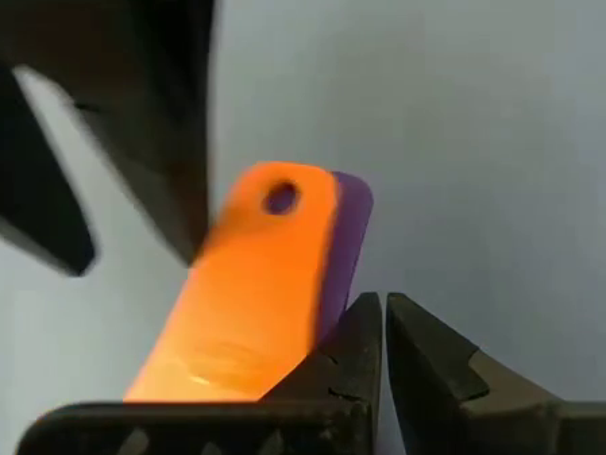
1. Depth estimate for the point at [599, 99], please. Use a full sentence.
The camera sees the point at [599, 99] at a depth of 116 millimetres.
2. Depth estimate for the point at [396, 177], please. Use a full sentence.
The camera sees the point at [396, 177] at a depth of 131 millimetres.
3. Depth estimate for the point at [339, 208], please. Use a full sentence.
The camera sees the point at [339, 208] at a depth of 90 millimetres.
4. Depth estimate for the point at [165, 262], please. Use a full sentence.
The camera sees the point at [165, 262] at a depth of 154 millimetres.
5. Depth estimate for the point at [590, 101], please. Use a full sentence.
The camera sees the point at [590, 101] at a depth of 116 millimetres.
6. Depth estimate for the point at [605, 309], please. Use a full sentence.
The camera sees the point at [605, 309] at a depth of 107 millimetres.
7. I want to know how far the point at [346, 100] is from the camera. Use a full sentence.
The camera's distance to the point at [346, 100] comes out to 144 millimetres.
